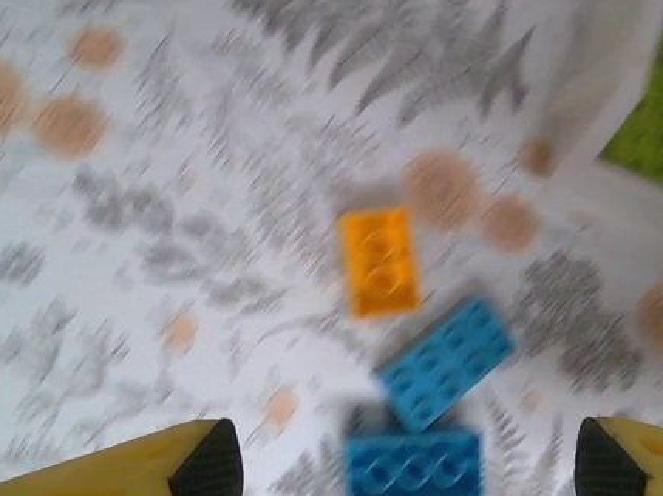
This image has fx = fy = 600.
**camera to the spot at pixel (85, 67) distance pls**
Approx. 28.6 cm

**camera to the orange brick at pixel (380, 261) distance pls**
Approx. 27.4 cm

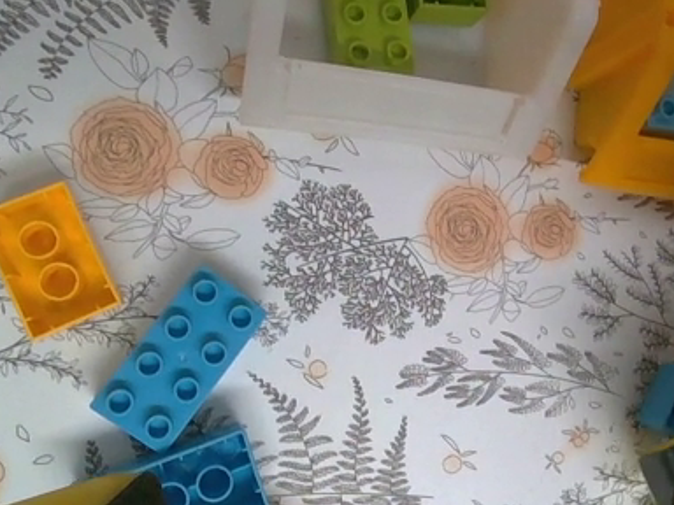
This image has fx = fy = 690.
**camera to the white bin at pixel (560, 7) distance pls**
Approx. 24.5 cm

**camera to the spot at pixel (46, 69) distance pls**
Approx. 27.3 cm

